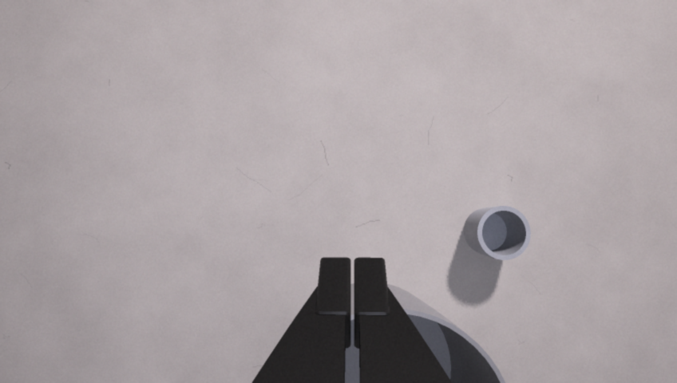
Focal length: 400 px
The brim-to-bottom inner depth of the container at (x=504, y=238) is 0.023 metres.
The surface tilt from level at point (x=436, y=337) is 0°.
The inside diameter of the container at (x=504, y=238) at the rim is 0.025 metres.
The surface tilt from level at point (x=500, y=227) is 0°.
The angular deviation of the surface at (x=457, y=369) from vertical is 2°.
